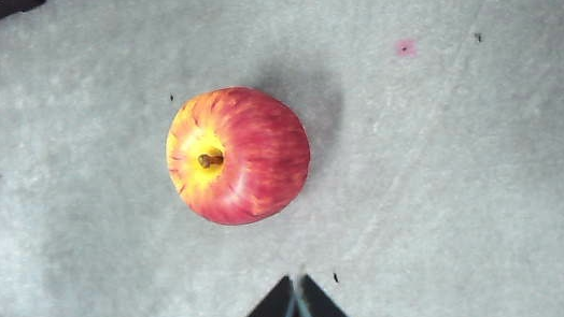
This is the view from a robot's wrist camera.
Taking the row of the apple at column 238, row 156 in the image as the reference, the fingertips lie below it.
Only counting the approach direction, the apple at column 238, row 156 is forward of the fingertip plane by 11.1 cm.
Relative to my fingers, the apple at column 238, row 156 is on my left.
